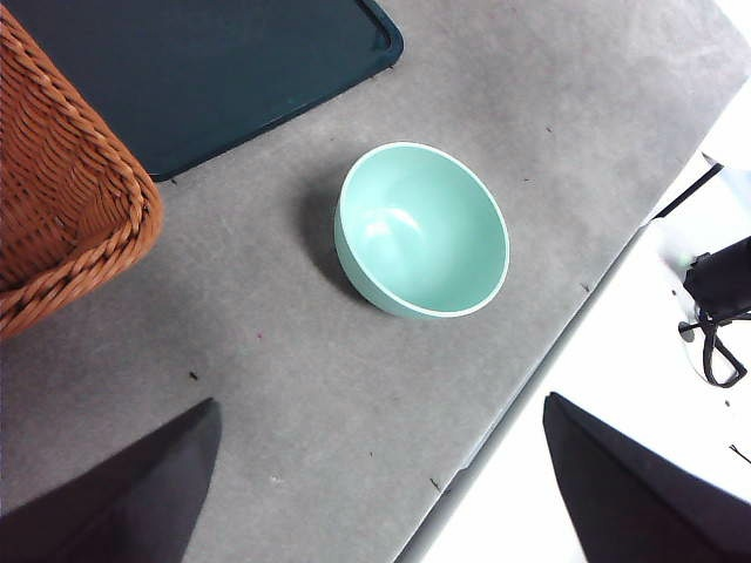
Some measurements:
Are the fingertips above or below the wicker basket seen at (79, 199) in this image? Below.
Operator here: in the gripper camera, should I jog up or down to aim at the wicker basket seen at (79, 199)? Up.
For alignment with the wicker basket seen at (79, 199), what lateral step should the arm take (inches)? Left 6.2 inches.
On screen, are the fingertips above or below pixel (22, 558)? Above.
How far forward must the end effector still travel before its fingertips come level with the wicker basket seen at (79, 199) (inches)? 6.6 inches.
